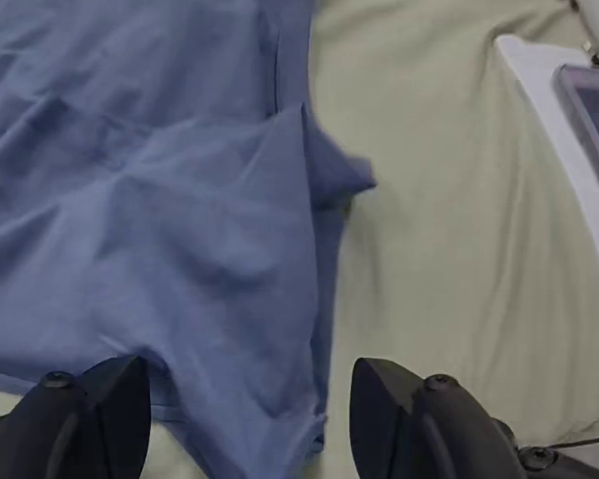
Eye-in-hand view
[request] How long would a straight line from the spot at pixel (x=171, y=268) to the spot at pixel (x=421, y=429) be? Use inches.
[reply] 4.6 inches or so.
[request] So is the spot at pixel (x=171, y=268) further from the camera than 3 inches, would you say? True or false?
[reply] true
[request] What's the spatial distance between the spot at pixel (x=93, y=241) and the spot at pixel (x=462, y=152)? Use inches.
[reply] Around 7.3 inches.
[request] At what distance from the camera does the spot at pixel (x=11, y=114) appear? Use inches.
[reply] Close to 6.9 inches.
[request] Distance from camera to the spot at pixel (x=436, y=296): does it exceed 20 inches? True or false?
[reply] false
